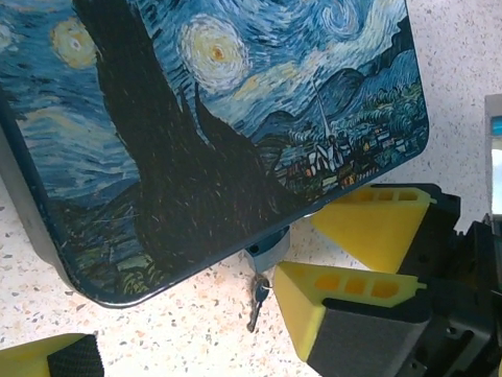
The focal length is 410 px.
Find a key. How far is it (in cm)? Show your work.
Location: (261, 286)
Opposite edges: (247, 328), (264, 276)
Apparent size = √((264 - 247)² + (328 - 276)²) = 55 px
Physical size ≈ 3.0 cm
Distance = focal length · physical size / apparent size = 410 · 3.0 / 55 = 22.4 cm
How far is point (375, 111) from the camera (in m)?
0.178
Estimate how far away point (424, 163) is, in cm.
33.6
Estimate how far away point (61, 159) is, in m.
0.102
